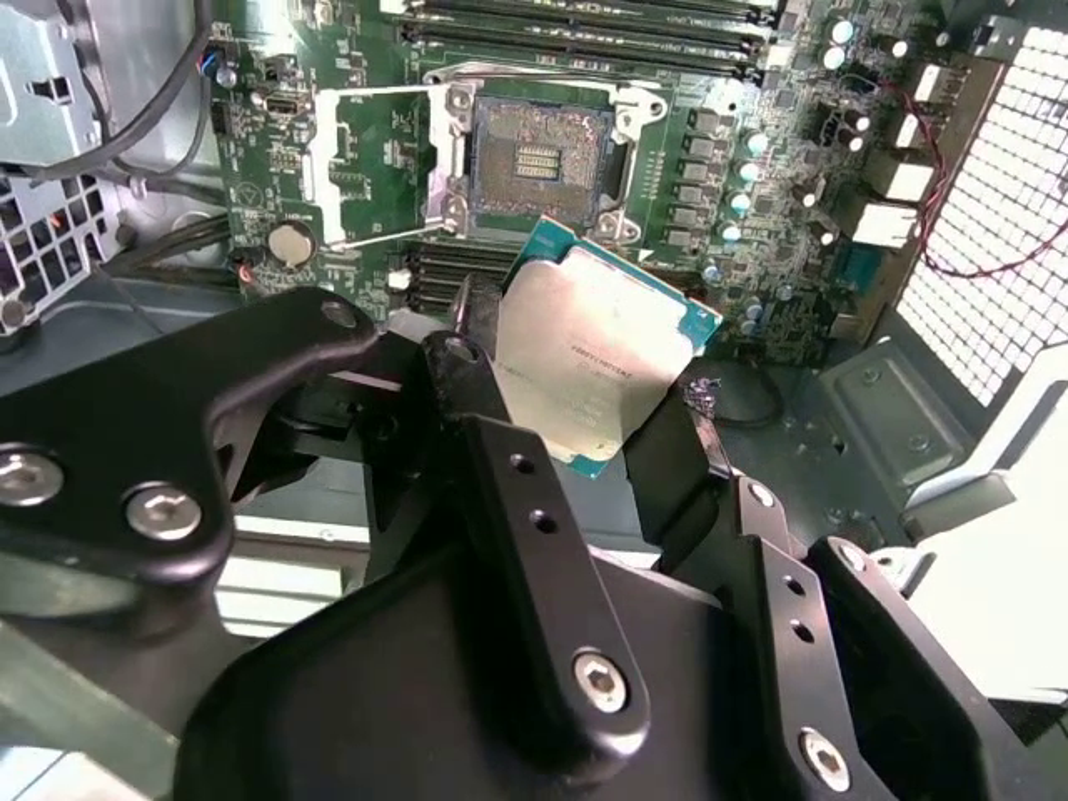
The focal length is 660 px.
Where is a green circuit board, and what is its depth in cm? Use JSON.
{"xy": [736, 70], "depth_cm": 26.7}
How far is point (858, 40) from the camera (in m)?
0.26
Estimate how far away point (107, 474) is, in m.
0.06
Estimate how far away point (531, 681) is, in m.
0.06
